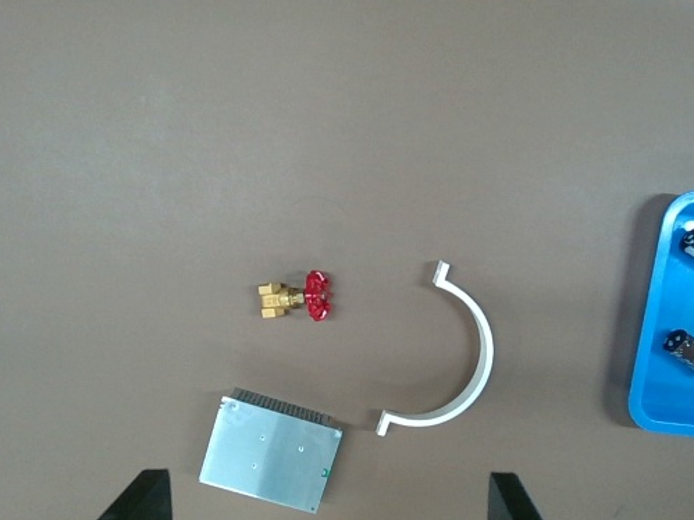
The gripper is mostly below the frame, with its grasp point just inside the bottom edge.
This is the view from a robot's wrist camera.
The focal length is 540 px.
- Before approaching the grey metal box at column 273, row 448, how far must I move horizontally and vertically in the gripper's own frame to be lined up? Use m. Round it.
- To center the grey metal box at column 273, row 448 on the tool axis, the gripper moves 0.08 m left and 0.13 m down.
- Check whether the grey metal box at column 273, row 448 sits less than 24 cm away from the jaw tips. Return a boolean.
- False
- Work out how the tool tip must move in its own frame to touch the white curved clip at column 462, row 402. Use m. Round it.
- It's 0.12 m right, 0.09 m down and 0.41 m forward in the gripper's frame.
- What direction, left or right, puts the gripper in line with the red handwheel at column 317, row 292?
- I'd say left.
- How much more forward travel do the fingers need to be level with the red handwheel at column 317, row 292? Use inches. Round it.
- 15 in or so.
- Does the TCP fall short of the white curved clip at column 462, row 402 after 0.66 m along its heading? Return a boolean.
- False
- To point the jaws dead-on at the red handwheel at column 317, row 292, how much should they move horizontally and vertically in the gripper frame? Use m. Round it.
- The sideways and vertical offset from the gripper's axis to the red handwheel at column 317, row 292 is 0.04 m left and 0.03 m up.
